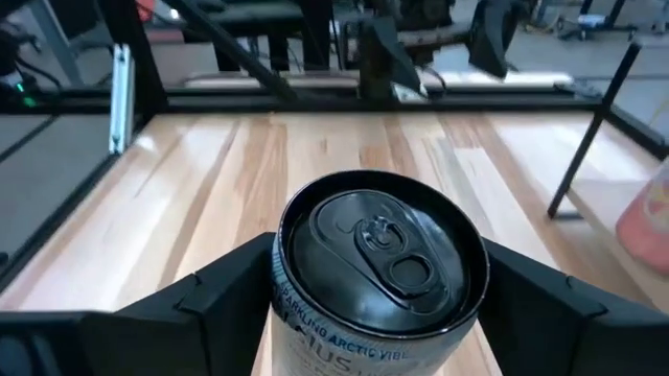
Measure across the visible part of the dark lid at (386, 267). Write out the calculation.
Physical size ≈ 4.8 cm
Endpoints: (298, 221), (461, 306)
Size in pixels = √((461 - 298)² + (306 - 221)²) = 184 px
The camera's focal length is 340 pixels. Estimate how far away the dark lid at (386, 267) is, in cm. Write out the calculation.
Depth = focal length × physical size / size in pixels = 340 × 4.8 / 184 = 8.9 cm
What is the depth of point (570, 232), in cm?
35.1
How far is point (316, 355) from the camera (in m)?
0.082
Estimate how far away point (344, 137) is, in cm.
49.5
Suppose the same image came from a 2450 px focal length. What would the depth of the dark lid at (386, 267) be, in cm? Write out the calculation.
Depth = focal length × physical size / size in pixels = 2450 × 4.8 / 184 = 63.9 cm
